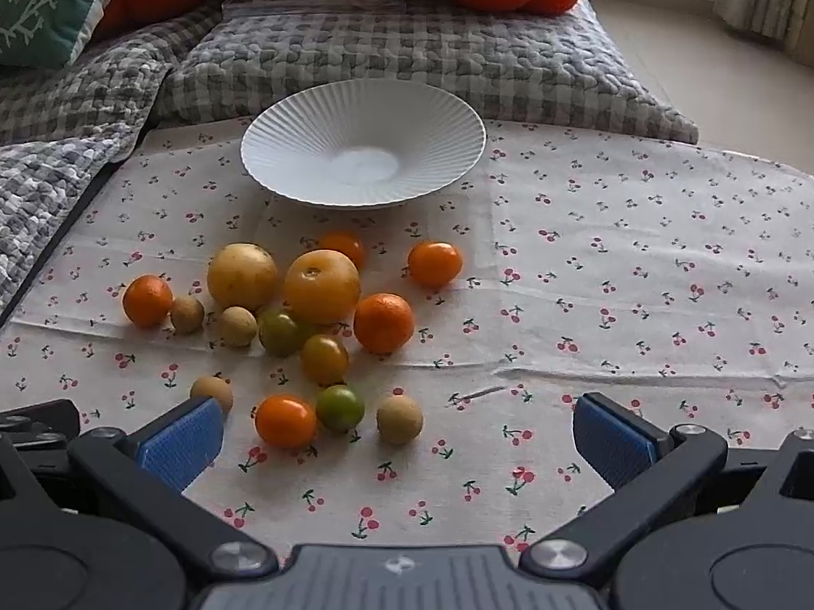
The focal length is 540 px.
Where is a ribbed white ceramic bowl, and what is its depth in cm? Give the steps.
Location: (293, 121)
Edges: (240, 155), (485, 131)
Size in the image = √((485 − 240)² + (155 − 131)²) = 246 px
Actual size ≈ 21.2 cm
Distance = focal length × actual size / size in the image = 540 × 21.2 / 246 = 46.5 cm
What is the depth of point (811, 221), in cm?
43.8
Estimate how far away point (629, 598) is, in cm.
4.7
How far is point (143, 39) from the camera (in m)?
0.587
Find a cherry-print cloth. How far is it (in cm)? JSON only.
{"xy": [657, 288], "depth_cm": 38.2}
